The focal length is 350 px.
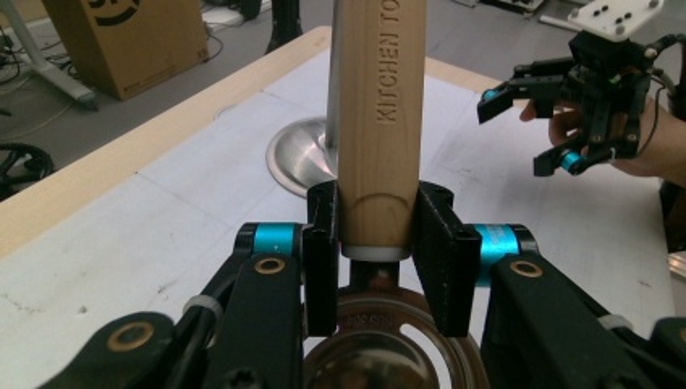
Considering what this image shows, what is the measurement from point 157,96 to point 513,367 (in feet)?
5.652

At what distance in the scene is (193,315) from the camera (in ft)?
0.203

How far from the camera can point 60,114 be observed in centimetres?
137.0

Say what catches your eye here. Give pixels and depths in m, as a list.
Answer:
- wooden handle [381,122]: 0.094 m

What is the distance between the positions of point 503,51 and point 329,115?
2.132m

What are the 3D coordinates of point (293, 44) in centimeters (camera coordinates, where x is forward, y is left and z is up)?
(63.6, 9.0, 27.2)

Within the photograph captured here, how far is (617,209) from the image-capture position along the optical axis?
1.262 feet

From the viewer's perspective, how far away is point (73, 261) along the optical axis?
0.943 ft

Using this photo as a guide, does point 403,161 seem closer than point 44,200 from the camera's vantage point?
Yes

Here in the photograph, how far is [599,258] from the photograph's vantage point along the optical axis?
1.101 ft

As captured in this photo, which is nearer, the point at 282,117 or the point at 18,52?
the point at 282,117

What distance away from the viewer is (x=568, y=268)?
32.5 cm

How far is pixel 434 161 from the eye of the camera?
414 millimetres

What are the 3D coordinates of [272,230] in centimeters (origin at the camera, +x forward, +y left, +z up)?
(8.2, 1.7, -0.8)

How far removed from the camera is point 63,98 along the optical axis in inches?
56.91

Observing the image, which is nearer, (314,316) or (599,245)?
(314,316)

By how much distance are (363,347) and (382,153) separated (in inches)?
1.97
